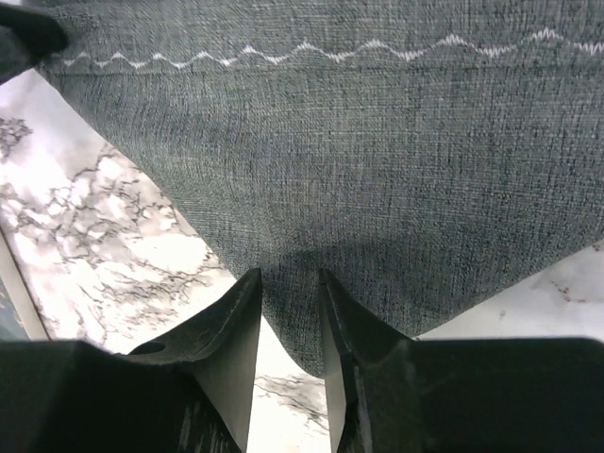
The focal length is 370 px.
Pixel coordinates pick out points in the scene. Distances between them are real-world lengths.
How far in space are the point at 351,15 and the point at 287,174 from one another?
5.8 centimetres

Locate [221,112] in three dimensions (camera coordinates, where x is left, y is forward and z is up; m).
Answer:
(0.033, 0.148, 0.046)

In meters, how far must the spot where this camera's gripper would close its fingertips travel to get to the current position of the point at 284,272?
0.007

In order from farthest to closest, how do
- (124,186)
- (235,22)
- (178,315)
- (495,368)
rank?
(178,315), (124,186), (235,22), (495,368)

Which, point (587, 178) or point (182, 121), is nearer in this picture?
point (587, 178)

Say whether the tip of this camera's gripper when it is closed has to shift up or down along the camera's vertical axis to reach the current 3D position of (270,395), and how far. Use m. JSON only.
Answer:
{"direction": "down", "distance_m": 0.088}

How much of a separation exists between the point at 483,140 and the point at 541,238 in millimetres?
35

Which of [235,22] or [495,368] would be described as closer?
[495,368]

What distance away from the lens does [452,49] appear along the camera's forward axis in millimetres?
106

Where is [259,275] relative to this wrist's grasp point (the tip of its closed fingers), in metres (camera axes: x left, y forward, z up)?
(0.011, -0.011, 0.002)

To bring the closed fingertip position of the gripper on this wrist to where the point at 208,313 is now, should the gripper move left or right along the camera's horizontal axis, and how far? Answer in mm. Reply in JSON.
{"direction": "left", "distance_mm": 19}

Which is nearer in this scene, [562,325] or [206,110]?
[562,325]

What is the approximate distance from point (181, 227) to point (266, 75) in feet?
0.373

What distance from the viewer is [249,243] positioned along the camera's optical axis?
6.30 inches

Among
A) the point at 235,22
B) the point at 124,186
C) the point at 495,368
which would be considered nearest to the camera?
the point at 495,368

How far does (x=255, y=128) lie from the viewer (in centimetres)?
14.4

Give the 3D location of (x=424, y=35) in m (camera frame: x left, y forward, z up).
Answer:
(-0.035, 0.108, 0.057)

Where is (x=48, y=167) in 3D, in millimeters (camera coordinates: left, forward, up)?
(185, 265, 44)

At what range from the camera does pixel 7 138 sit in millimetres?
279

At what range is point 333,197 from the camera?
0.455ft

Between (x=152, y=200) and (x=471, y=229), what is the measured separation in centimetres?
17.5

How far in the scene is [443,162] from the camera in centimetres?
11.9

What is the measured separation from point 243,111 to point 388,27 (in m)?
0.061

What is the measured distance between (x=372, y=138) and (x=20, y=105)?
0.257 meters

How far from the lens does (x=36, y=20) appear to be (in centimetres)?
15.1

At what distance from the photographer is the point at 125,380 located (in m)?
0.043

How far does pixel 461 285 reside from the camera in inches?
5.12
